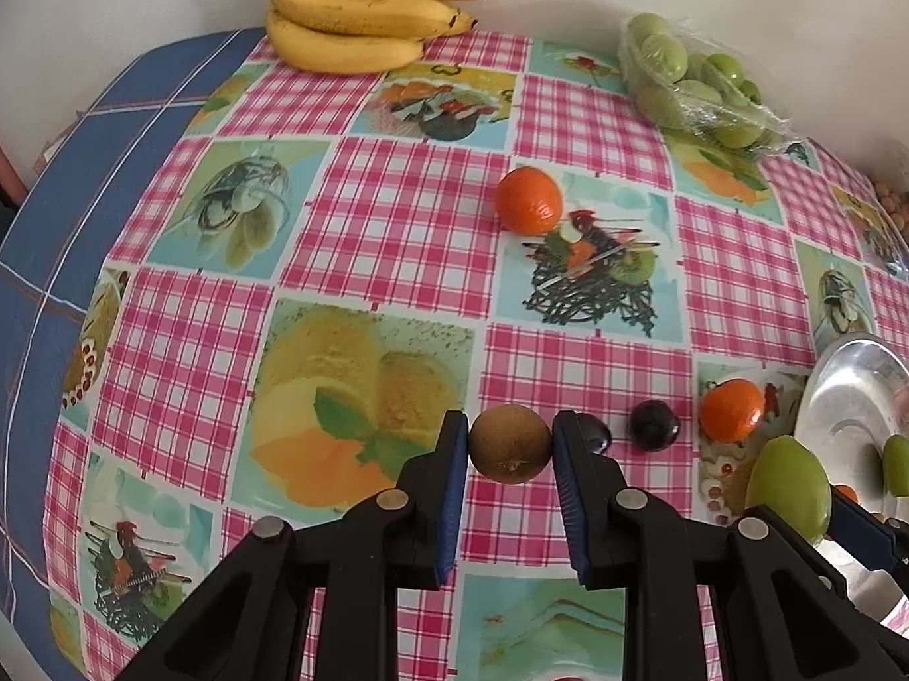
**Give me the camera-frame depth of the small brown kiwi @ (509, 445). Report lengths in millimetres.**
It's roughly 113 mm from the lens.

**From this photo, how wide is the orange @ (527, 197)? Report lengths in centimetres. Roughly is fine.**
It's about 4 cm across.

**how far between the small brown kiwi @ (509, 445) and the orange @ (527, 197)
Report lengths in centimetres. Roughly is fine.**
About 15 cm, straight-line.

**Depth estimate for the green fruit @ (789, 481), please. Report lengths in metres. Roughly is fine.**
Somewhere near 0.12 m.

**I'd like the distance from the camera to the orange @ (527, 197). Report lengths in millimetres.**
It's about 215 mm away.

